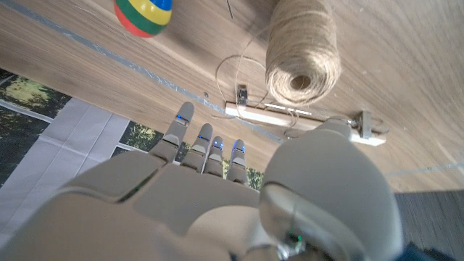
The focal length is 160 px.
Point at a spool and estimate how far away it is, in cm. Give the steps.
Location: (304, 50)
Edge pixels: (266, 53), (338, 53)
Apparent span = 338 - 266 = 72 px
Real span ~ 6.5 cm
Depth = focal length * real span / apparent span = 160 * 6.5 / 72 = 14.4 cm
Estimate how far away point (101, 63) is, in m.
0.331
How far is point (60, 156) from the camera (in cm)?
41.5
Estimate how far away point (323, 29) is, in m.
0.148
